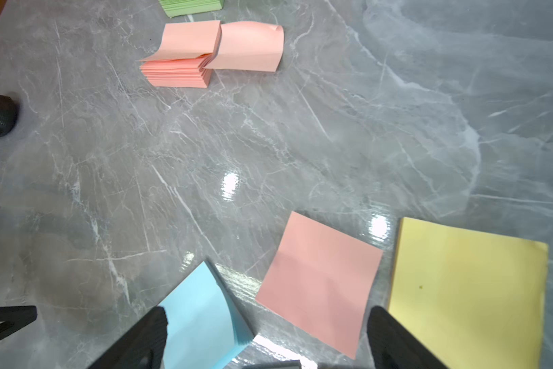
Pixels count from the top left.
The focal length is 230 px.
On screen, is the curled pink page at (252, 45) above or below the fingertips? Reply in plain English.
The curled pink page at (252, 45) appears above the fingertips in the camera image.

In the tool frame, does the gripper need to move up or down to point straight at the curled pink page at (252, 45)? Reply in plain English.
For pointing at the curled pink page at (252, 45), the required vertical shift in the tool frame is up.

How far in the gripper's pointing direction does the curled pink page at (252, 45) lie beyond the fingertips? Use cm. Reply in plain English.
Only counting the approach direction, the curled pink page at (252, 45) is forward of the fingertip plane by 22.7 centimetres.

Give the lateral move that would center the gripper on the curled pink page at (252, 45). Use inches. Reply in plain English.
Relative to the jaws, the side-to-side position of the curled pink page at (252, 45) is 0.8 inches left.

